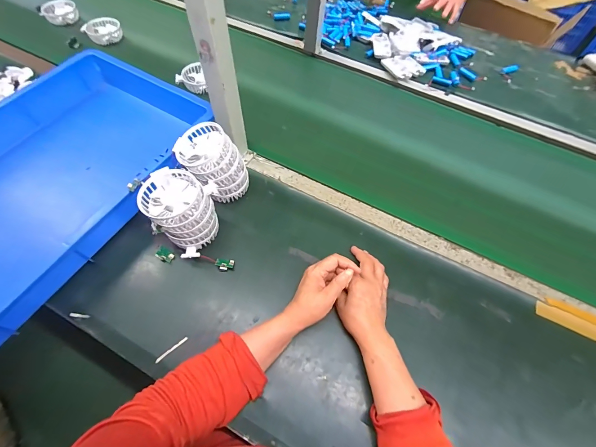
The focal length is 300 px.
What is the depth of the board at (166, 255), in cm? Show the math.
Opposite edges: (157, 250), (173, 259)
Real size ≈ 3.4 cm
Size in the image = √((173 - 157)² + (259 - 250)²) = 18 px
Depth = focal length × real size / size in the image = 300 × 3.4 / 18 = 56.7 cm
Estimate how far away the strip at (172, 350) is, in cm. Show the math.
Opposite edges: (154, 362), (187, 337)
Real size ≈ 6.6 cm
Size in the image = √((187 - 154)² + (362 - 337)²) = 41 px
Depth = focal length × real size / size in the image = 300 × 6.6 / 41 = 48.3 cm
